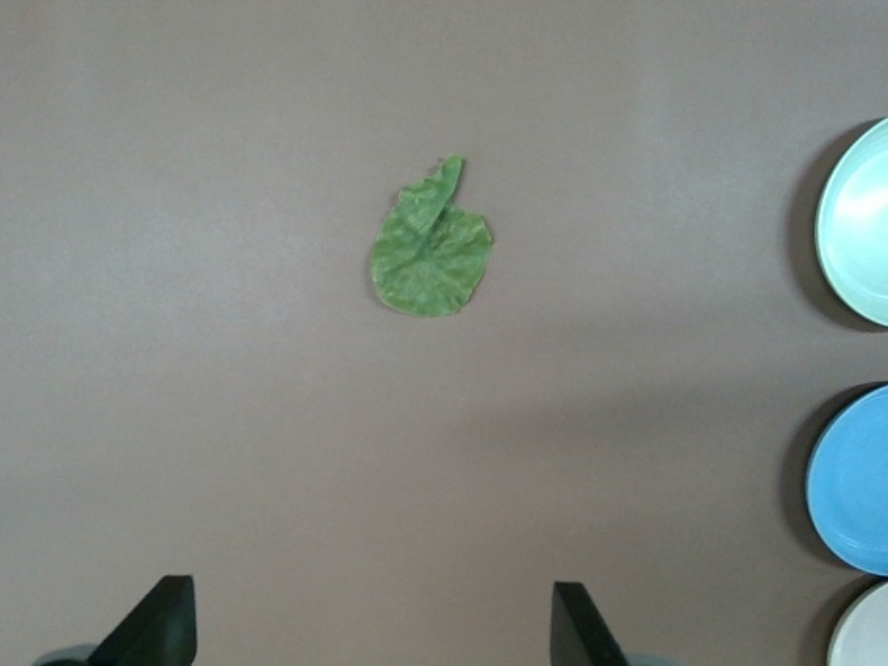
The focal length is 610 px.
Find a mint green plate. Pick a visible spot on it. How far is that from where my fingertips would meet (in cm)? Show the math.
Where the fingertips would meet: at (374, 611), depth ≈ 16.4 cm
Mint green plate: at (862, 227), depth ≈ 55.9 cm
Forward = object depth − fingertip depth = 55.9 − 16.4 = 39.5 cm
Right of the fingertips ≈ 42.8 cm
Down from the fingertips ≈ -20.6 cm
Distance = √(forward² + right² + down²) = √(39.5² + 42.8² + (-20.6)²) = 61.8 cm
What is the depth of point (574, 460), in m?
0.595
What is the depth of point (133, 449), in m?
0.588
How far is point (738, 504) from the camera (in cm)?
60.4
